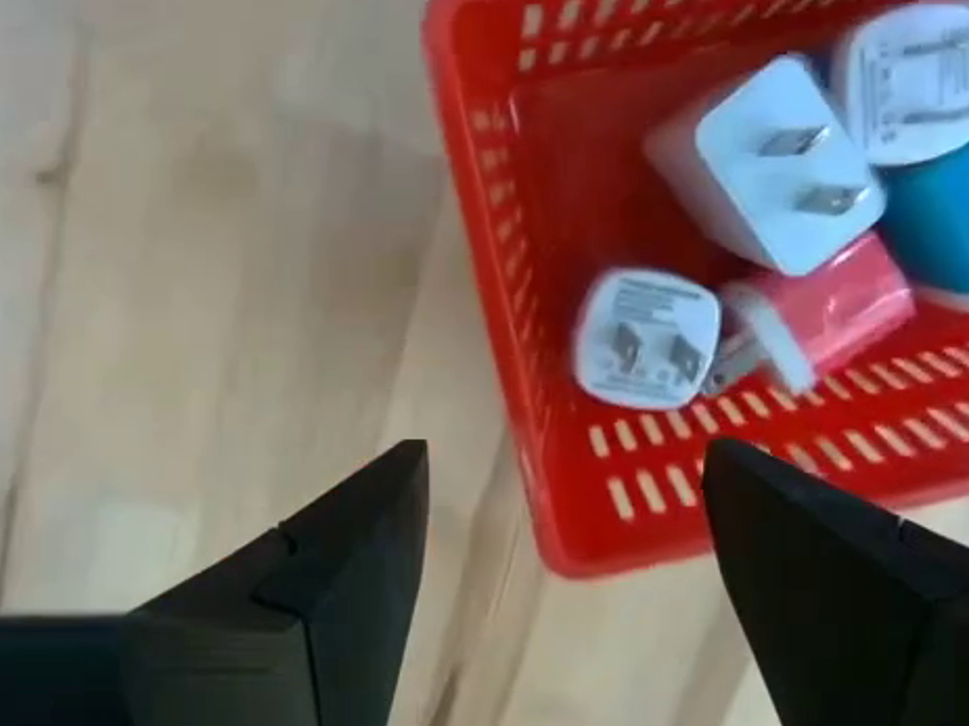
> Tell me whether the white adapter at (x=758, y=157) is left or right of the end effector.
That's right.
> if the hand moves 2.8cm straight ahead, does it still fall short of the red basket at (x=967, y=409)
yes
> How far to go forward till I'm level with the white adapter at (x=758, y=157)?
The white adapter at (x=758, y=157) is 4.4cm ahead.
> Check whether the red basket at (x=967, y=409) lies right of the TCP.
yes
